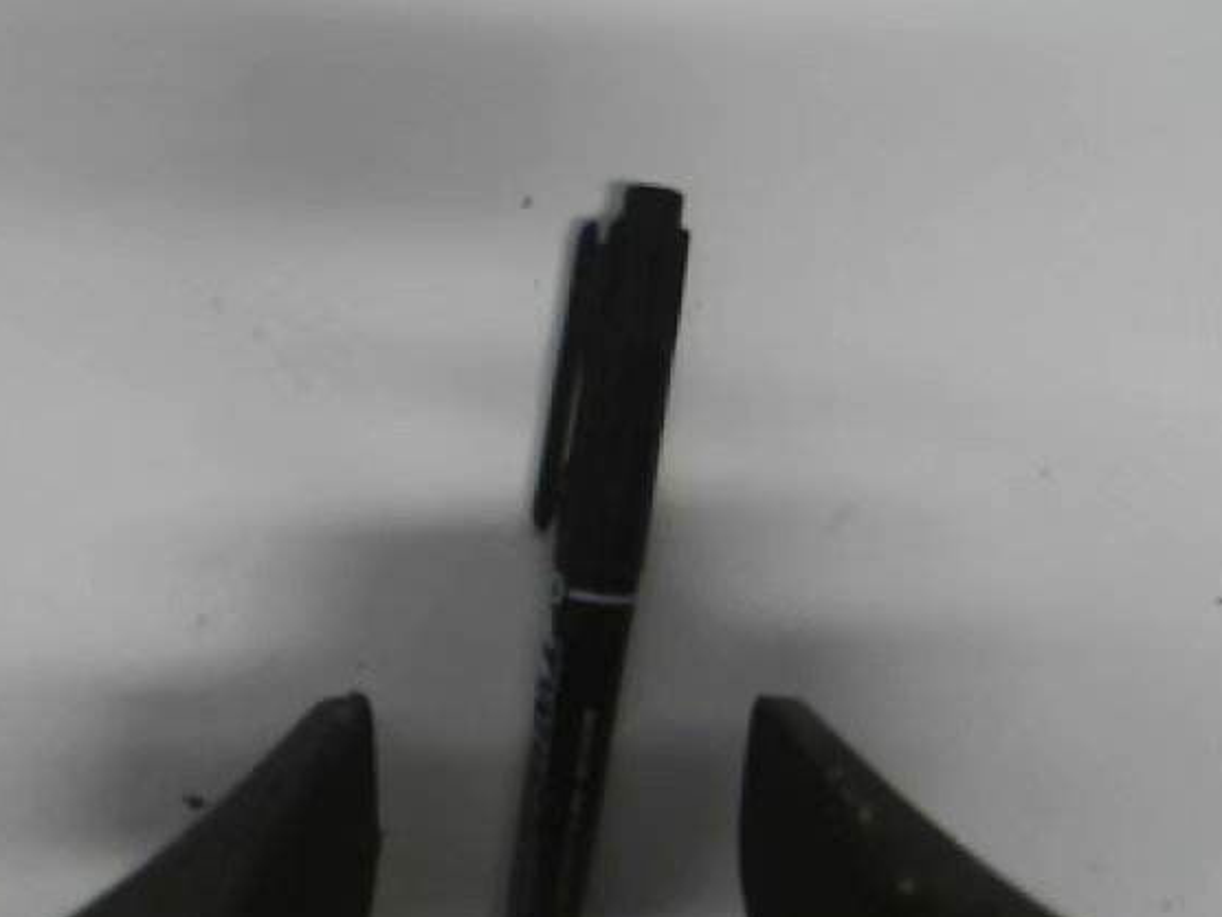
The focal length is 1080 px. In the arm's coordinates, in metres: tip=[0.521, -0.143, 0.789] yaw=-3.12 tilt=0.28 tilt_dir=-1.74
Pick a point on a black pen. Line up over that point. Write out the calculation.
Black pen: at (601, 594)
Spot straight below the gripper: (552, 761)
Offset right in the image ≈ 0.005 m
Offset up in the image ≈ 0.021 m
Image right, in the arm's axes = (cos(yaw), sin(yaw)) = (cos(-3.12), sin(-3.12)) = (-1.000, -0.022)
Image up, in the arm's axes = (-sin(yaw), cos(yaw)) = (0.022, -1.000)
Move = offset right · image right + offset up · image up = 0.005 · (-1.000, -0.022) + 0.021 · (0.022, -1.000) = (-0.005, -0.021) m
Target = tip + move = (0.521, -0.143) + (-0.005, -0.021) = (0.516, -0.164) m
Distance to move = √((-0.005)² + (-0.021)²) = 0.022 m
Lined up already (within 0.02 m)? 0.022 ≥ 0.02, so no
